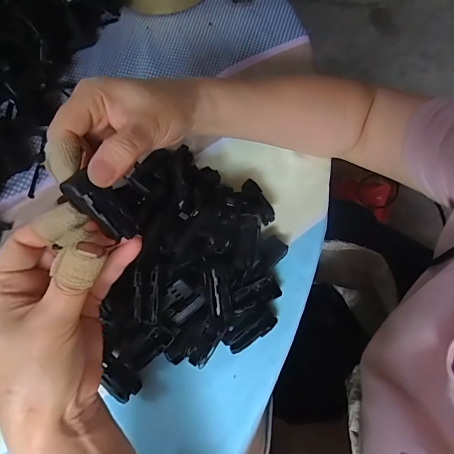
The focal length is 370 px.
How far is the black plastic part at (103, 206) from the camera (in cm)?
21.5
